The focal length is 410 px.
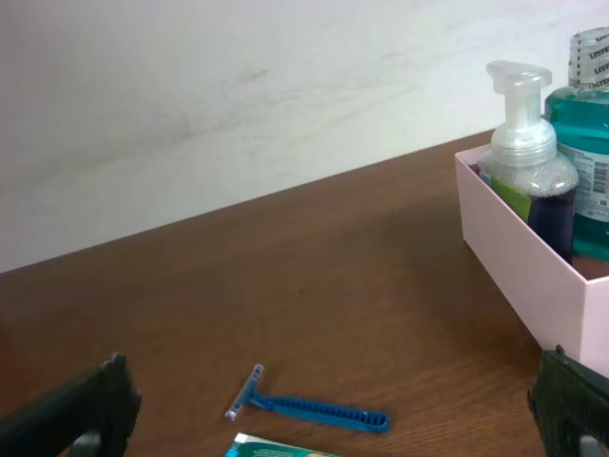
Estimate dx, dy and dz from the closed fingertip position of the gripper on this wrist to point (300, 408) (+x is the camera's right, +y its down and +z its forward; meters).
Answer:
(-0.010, 0.092, 0.195)

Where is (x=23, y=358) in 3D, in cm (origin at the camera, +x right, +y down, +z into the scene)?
(-29.9, 13.9, 46.1)

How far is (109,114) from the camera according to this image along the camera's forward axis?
58.3 cm

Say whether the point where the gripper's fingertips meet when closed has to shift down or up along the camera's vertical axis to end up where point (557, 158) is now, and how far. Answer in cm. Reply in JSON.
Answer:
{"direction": "up", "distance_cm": 8.3}

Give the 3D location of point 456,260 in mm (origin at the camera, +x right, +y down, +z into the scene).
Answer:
(144, 31, 380)

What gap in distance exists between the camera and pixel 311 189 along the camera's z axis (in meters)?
0.612

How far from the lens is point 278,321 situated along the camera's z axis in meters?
0.384

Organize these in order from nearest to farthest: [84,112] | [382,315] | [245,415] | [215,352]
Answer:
[245,415], [382,315], [215,352], [84,112]

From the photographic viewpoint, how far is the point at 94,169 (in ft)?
2.031

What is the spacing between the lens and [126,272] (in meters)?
0.564

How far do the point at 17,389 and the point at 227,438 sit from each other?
0.837 feet

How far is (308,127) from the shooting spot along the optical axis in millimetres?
598

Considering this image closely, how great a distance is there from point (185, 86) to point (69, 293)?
31.3 cm

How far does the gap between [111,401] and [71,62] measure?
0.586m

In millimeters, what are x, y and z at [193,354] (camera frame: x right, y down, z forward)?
(-100, 115, 381)

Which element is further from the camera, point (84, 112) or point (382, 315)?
point (84, 112)

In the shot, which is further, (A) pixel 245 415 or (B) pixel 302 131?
(B) pixel 302 131

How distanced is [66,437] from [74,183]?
635 millimetres

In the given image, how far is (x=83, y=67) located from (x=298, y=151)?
30.0 cm

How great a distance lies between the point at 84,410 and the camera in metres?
0.079

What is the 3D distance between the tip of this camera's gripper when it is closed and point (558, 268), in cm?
18.2

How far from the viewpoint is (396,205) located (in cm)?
50.2

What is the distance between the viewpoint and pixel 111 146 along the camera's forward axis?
604mm

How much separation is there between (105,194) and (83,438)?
619mm

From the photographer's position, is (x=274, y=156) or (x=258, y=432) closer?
(x=258, y=432)

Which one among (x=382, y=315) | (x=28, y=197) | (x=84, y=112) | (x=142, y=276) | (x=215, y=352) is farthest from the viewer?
(x=28, y=197)

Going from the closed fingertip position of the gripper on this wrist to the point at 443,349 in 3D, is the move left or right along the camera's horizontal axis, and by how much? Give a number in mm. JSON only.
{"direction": "right", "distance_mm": 97}
